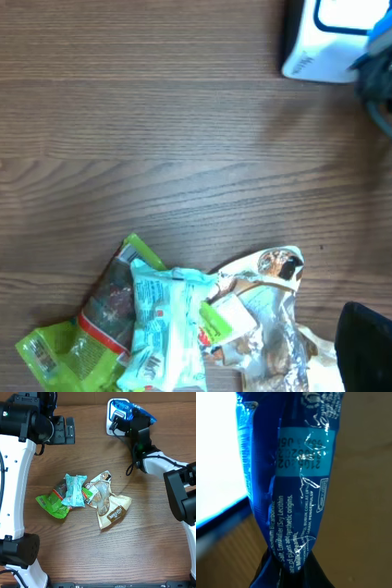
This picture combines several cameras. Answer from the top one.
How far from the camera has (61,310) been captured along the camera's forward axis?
0.364 metres

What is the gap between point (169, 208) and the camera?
0.390 meters

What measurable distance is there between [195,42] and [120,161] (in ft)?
0.531

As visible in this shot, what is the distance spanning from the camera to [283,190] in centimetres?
41.2

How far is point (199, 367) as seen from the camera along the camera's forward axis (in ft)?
1.060

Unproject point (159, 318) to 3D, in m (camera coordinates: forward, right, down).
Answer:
(0.317, -0.034, 0.111)

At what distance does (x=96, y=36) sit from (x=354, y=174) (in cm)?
33.1

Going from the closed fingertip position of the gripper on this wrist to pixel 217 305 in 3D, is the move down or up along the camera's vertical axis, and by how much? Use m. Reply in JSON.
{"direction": "down", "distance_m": 0.077}

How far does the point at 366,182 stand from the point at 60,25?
38.9cm

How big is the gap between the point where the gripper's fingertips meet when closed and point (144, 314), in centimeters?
24.3

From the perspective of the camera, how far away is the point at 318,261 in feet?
1.355

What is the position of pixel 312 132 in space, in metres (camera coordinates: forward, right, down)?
(0.421, 0.129, -0.072)

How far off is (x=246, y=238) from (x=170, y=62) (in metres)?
0.214

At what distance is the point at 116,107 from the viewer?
0.387m

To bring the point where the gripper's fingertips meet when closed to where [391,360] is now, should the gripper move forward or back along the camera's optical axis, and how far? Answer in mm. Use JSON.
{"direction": "back", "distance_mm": 18}

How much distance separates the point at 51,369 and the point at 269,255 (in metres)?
0.245

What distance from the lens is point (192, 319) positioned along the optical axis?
31.8cm

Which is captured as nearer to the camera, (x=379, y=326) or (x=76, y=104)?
(x=379, y=326)

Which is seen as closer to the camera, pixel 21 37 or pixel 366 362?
pixel 366 362

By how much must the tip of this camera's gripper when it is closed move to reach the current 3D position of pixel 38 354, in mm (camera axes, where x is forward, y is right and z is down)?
(230, -139, 120)

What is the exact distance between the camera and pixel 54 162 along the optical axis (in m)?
0.372

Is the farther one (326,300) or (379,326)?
(326,300)

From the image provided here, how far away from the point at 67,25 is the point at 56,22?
0.012 metres

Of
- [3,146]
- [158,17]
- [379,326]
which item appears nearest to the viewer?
[379,326]

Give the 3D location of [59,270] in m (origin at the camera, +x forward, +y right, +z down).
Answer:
(0.366, -0.148, 0.081)

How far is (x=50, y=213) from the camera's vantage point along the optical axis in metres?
0.368

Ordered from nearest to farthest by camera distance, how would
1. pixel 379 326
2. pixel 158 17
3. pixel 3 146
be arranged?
pixel 379 326
pixel 3 146
pixel 158 17
